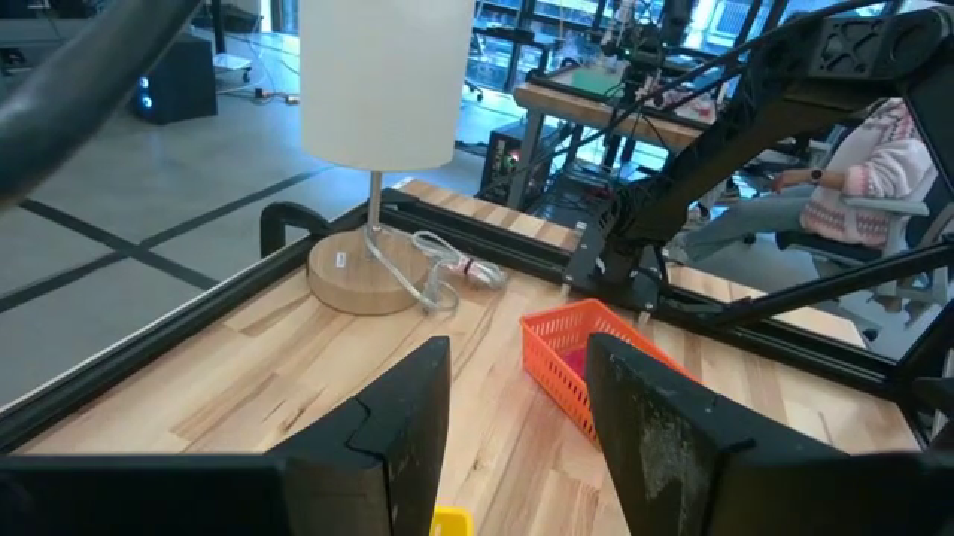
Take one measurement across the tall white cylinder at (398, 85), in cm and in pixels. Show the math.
Physical size ≈ 14.7 cm
Edges: (301, 85), (461, 85)
Apparent size = 461 - 301 = 160 px
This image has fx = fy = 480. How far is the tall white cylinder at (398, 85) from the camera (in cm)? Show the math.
Distance = focal length * physical size / apparent size = 480 * 14.7 / 160 = 44.1 cm
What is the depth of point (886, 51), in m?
0.29
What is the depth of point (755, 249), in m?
2.84
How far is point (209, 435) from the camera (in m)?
0.38
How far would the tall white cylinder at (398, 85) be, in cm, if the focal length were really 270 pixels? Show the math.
Distance = focal length * physical size / apparent size = 270 * 14.7 / 160 = 24.8 cm
